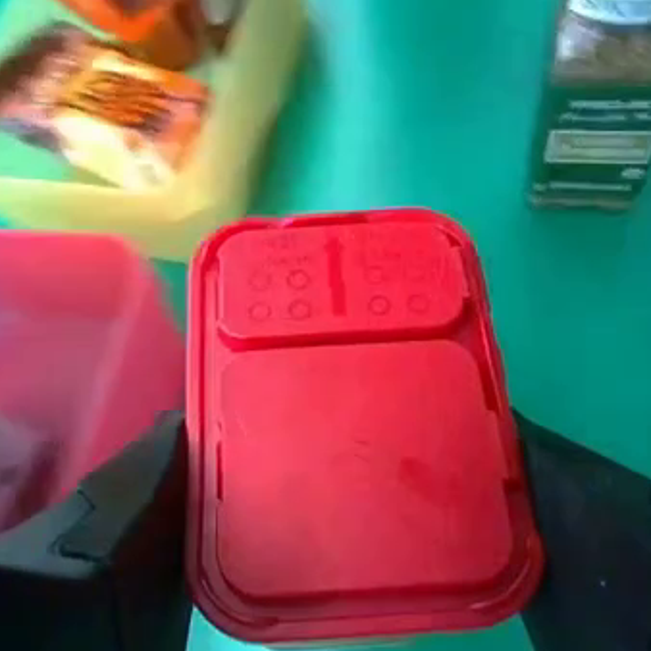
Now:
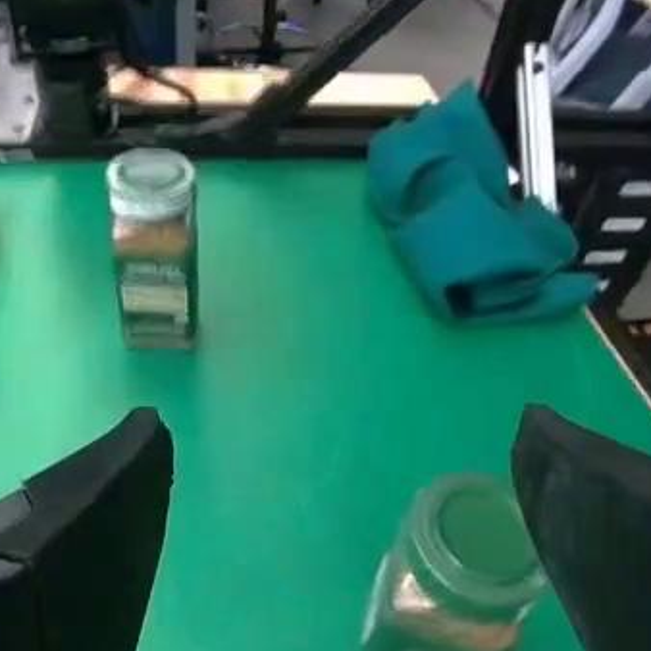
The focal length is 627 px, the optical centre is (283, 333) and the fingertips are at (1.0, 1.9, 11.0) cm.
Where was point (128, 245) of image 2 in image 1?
[581, 70]
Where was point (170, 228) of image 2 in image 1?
out of view
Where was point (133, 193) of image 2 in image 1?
out of view
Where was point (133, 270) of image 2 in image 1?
[579, 108]
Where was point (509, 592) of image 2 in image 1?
out of view
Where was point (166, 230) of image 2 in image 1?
out of view
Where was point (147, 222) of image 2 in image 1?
[628, 29]
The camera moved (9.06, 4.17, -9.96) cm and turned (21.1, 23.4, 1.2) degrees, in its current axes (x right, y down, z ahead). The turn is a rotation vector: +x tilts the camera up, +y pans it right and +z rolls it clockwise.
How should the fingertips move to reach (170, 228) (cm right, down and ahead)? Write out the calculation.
Same point in image 1: out of view, so can't triangulate
Depth by eye: about 33.5 cm
Right of the camera = (x - centre x) * depth / focal length = (170 - 283) * 33.5 / 627 = -6.0 cm
Down from the camera = (y - centre y) * depth / focal length = (228 - 333) * 33.5 / 627 = -5.6 cm
Offset = (right, down, depth) - fingertips = (-6.0, -5.6, 33.5) - (1.0, 1.9, 11.0) = (-7.0, -7.5, 22.5) cm
Between the fingers? no
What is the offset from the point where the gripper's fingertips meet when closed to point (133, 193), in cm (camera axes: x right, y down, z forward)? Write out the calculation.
Same point in image 1: out of view, so can't triangulate
Depth by eye: about 32.2 cm
Right of the camera = (x - centre x) * depth / focal length = (133 - 283) * 32.2 / 627 = -7.7 cm
Down from the camera = (y - centre y) * depth / focal length = (193 - 333) * 32.2 / 627 = -7.2 cm
Offset = (right, down, depth) - fingertips = (-7.7, -7.2, 32.2) - (1.0, 1.9, 11.0) = (-8.7, -9.1, 21.2) cm
Between the fingers? no
